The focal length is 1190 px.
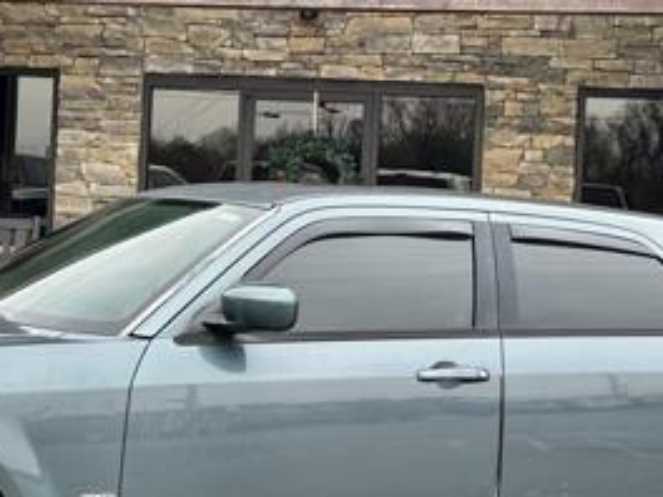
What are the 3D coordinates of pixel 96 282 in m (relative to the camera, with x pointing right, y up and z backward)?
(-0.73, -0.11, -3.67)

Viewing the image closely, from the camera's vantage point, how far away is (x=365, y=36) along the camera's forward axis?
10.1m

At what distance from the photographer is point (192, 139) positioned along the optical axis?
10.2 meters

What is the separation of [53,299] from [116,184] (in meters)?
6.60

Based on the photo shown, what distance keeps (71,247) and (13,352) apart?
2.94 feet

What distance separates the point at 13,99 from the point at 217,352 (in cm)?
747

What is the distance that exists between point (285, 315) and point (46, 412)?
27.9 inches

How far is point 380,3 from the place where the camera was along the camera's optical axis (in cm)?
747

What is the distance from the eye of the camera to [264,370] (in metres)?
3.45

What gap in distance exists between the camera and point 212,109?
1018 cm

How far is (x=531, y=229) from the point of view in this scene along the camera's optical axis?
410 centimetres

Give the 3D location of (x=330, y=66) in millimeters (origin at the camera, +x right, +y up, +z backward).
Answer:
(-19, 1540, -10106)

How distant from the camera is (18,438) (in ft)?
10.3

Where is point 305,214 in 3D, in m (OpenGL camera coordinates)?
(-0.09, 0.11, -3.76)

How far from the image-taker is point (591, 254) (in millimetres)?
4174

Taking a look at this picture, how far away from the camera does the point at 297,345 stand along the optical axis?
3.56m
